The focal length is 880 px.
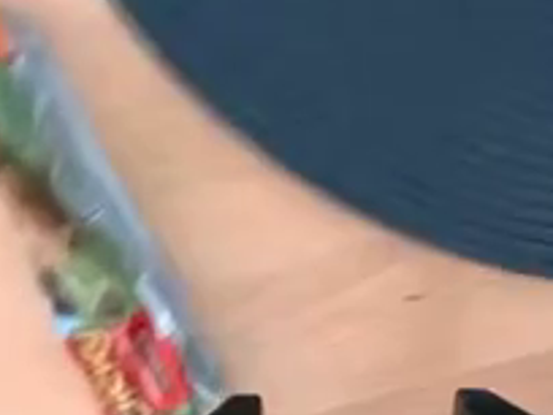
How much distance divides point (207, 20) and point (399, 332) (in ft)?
0.348

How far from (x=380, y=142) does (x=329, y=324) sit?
0.182 ft

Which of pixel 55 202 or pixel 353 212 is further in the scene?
pixel 353 212

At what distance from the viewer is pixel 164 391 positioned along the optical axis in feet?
0.772

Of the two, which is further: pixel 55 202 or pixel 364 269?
pixel 364 269

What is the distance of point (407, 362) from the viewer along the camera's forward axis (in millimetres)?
264

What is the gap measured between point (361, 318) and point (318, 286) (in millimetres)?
17

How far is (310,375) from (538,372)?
7.0 cm

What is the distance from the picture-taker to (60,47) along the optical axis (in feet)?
0.790

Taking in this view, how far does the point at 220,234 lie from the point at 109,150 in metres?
0.039

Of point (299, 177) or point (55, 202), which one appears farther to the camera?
point (299, 177)

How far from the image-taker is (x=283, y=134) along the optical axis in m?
0.247

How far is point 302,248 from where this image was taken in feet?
0.838

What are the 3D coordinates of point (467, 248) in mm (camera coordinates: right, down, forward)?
(55, 12, 257)

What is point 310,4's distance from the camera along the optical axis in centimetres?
24.2

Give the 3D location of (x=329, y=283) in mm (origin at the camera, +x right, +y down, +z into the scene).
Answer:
(15, 23, 258)

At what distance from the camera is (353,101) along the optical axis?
247 mm

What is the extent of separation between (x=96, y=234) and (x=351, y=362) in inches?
3.40

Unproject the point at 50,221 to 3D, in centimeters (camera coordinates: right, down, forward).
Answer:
(-5.9, 0.4, 22.6)

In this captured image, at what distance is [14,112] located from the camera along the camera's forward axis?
0.732ft

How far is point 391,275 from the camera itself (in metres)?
0.259
